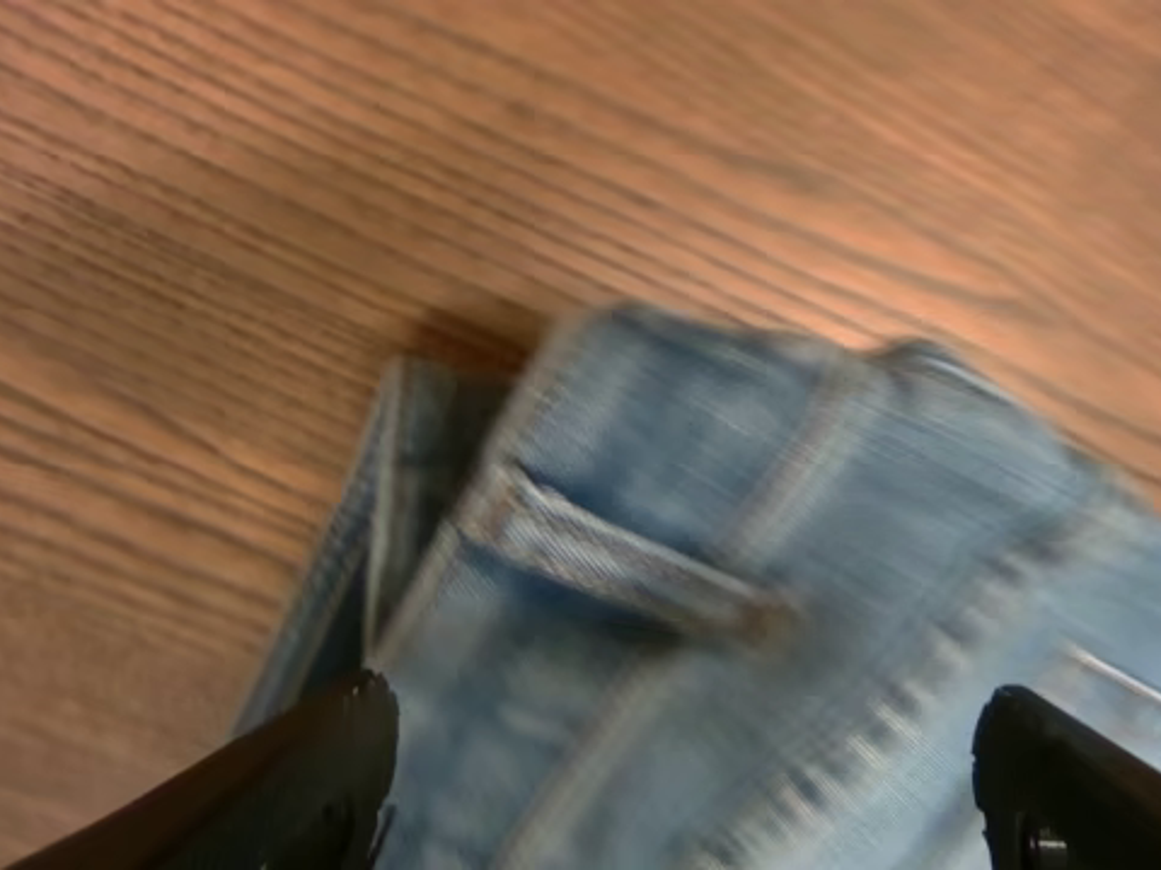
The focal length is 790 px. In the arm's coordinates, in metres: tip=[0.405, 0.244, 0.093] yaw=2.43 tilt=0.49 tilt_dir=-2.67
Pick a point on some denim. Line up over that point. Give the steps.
Denim: pixel (702, 564)
Spot straight below the gripper: (610, 578)
Gap right in the picture ≈ 0.022 m
Gap up in the picture ≈ 0.003 m
Picture right, in the arm's axes = (cos(yaw), sin(yaw)) = (cos(2.43), sin(2.43)) = (-0.757, 0.653)
Picture up, in the arm's axes = (-sin(yaw), cos(yaw)) = (-0.653, -0.757)
Move = gap right × picture right + gap up × picture up = 0.022 × (-0.757, 0.653) + 0.003 × (-0.653, -0.757) = (-0.019, 0.012) m
New position = tip + move = (0.405, 0.244) + (-0.019, 0.012) = (0.386, 0.256) m
Distance to move = √((-0.019)² + 0.012²) = 0.022 m
Already lined up (within 0.02 m)? 0.022 ≥ 0.02, so no
